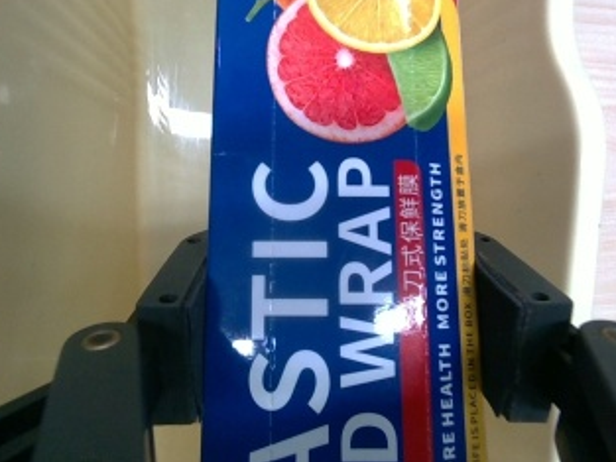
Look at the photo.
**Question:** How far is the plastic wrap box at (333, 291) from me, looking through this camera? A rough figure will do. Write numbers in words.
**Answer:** three inches

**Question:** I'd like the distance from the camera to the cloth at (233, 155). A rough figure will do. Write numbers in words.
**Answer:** no cloth in view

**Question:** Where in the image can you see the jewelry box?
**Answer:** not in this picture

